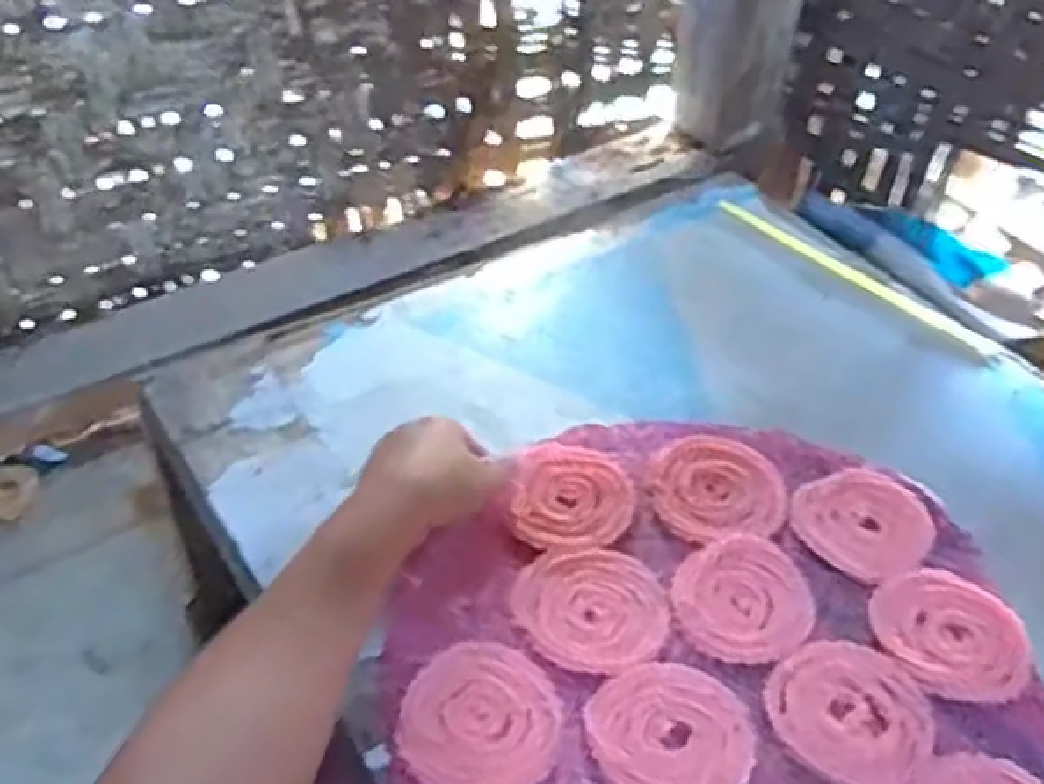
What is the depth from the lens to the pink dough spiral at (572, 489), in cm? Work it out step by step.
Opposite edges: (509, 498), (637, 498)
True span parallel to the image plane ~ 7.7 cm
Span in the image = 637 - 509 = 128 px
Focal length ~ 1030 px
Distance = focal length * true span / span in the image = 1030 * 7.7 / 128 = 62.0 cm
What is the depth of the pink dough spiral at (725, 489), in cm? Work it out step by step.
Opposite edges: (649, 492), (787, 492)
True span parallel to the image plane ~ 8.4 cm
Span in the image = 787 - 649 = 138 px
Distance = focal length * true span / span in the image = 1030 * 8.4 / 138 = 62.7 cm
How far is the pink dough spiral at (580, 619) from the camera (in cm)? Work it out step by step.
Opposite edges: (510, 609), (669, 609)
True span parallel to the image plane ~ 8.6 cm
Span in the image = 669 - 510 = 159 px
Distance = focal length * true span / span in the image = 1030 * 8.6 / 159 = 55.7 cm
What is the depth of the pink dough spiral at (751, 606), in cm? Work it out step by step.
Opposite edges: (669, 596), (813, 597)
True span parallel to the image plane ~ 7.9 cm
Span in the image = sqrt((813 - 669)**2 + (597 - 596)**2) = 144 px
Distance = focal length * true span / span in the image = 1030 * 7.9 / 144 = 56.5 cm
